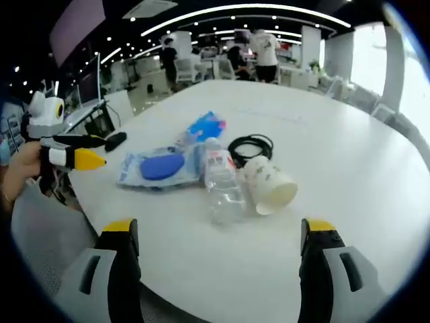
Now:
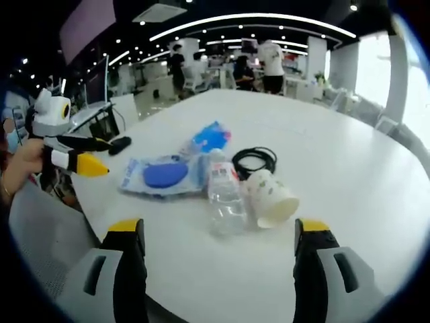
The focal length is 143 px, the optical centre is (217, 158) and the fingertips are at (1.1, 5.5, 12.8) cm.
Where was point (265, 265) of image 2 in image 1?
[266, 252]
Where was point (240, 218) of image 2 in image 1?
[239, 205]
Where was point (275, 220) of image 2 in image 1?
[274, 206]
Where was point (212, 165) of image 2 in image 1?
[208, 153]
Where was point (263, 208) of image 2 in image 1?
[260, 194]
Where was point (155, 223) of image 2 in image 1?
[153, 216]
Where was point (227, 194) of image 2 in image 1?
[224, 181]
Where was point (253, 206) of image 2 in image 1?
[251, 193]
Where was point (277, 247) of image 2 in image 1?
[277, 233]
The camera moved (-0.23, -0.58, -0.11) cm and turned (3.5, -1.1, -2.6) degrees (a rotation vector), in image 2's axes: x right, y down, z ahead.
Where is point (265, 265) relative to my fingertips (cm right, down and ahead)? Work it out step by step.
Same point in image 1: (266, 252)
Lens distortion: too large to triangulate
Depth by eye ≈ 15.1 cm
Right of the camera ≈ 6.7 cm
Down from the camera ≈ 15.0 cm
From the fingertips = (right, down, depth) - fingertips = (6.7, 15.0, 15.1) - (1.1, 5.5, 12.8) = (5.6, 9.5, 2.3) cm
If I closed now, would that point be between the fingertips? no
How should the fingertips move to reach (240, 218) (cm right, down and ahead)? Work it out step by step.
Same point in image 1: (239, 205)
Lens distortion: small
Corrected for the turn = (239, 205) rotated by (-3.5, 1.1, 2.6) degrees = (240, 216)
Shift in y = 216 - 218 = -2 px, too small to triangulate
Depth by eye ≈ 18.3 cm
Right of the camera ≈ 3.2 cm
Down from the camera ≈ 8.2 cm
From the fingertips = (right, down, depth) - fingertips = (3.2, 8.2, 18.3) - (1.1, 5.5, 12.8) = (2.1, 2.7, 5.5) cm
If I closed now, would that point be between the fingertips? no
